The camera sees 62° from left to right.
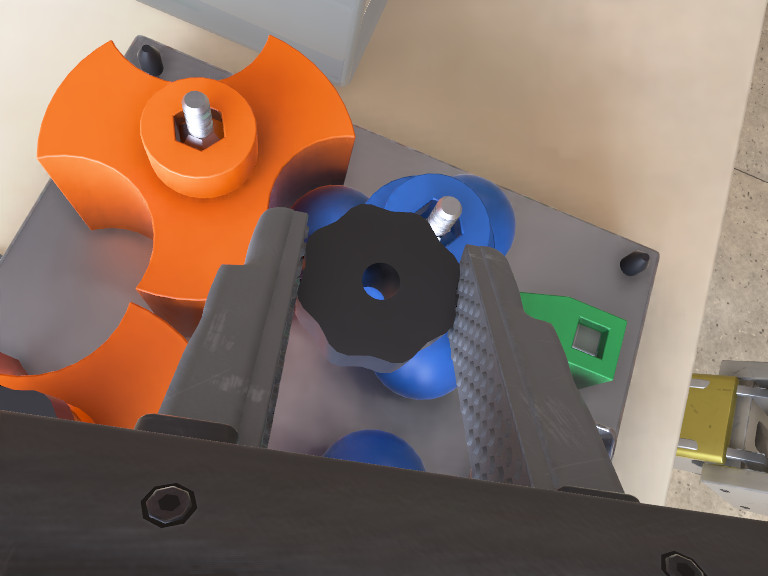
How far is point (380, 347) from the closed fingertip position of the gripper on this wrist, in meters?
0.02

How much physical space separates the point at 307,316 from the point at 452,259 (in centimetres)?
3.6

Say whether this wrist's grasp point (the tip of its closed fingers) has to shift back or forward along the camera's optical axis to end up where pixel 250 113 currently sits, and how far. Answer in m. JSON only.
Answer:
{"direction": "forward", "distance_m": 0.053}

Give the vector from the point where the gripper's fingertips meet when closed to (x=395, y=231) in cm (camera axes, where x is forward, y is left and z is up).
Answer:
(-0.6, -0.4, 0.7)

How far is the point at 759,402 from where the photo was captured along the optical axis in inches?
19.11

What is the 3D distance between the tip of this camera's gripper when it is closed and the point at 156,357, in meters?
0.09

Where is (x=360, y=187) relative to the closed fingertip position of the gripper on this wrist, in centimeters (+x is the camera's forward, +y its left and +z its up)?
(14.2, 1.0, 4.1)

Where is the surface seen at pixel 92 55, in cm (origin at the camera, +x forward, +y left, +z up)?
(21.9, 10.0, 8.0)

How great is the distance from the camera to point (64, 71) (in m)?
0.33

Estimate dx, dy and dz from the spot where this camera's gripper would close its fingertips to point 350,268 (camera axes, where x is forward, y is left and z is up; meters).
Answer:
(-0.010, 0.006, -0.001)

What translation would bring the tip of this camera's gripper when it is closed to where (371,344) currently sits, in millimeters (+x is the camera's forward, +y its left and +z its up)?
(-14, 2, -18)

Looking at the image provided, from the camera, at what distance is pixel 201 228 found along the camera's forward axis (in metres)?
0.21

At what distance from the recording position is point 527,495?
2.66 inches

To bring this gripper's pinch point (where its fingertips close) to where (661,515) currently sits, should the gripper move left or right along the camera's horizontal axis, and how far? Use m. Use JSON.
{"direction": "right", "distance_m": 0.031}

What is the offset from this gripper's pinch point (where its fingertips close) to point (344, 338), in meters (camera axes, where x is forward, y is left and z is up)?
(-0.015, 0.007, -0.017)

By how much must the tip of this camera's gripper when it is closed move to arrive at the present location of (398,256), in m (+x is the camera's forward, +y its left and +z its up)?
(-0.007, -0.004, 0.001)

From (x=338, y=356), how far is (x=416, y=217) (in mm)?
37

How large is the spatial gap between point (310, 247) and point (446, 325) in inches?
1.38

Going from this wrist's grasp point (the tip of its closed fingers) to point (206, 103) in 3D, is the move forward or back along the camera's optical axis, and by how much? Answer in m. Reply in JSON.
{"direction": "forward", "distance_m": 0.036}

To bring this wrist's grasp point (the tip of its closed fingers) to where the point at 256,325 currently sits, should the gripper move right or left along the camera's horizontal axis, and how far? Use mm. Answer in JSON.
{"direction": "left", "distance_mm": 20}
